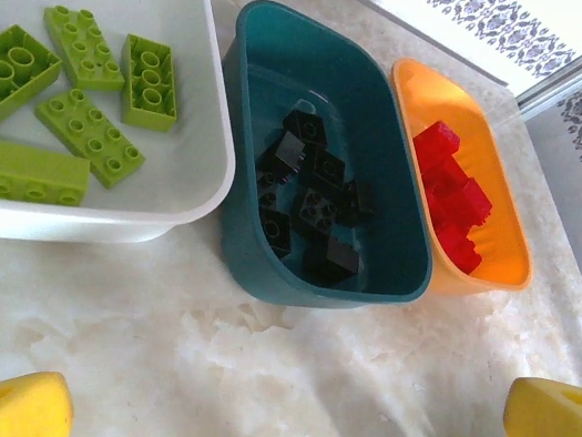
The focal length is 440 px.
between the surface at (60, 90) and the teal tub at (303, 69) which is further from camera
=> The teal tub at (303, 69).
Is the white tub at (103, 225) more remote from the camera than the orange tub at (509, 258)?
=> Nope.
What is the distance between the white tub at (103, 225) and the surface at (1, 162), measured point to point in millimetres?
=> 62 millimeters.
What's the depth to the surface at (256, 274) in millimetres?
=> 274 millimeters.
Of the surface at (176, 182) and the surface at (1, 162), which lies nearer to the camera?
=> The surface at (1, 162).
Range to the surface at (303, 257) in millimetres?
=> 346 millimeters.
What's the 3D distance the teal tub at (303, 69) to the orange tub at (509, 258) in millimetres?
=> 284 millimeters.
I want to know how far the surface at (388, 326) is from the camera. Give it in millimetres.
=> 378 millimeters.
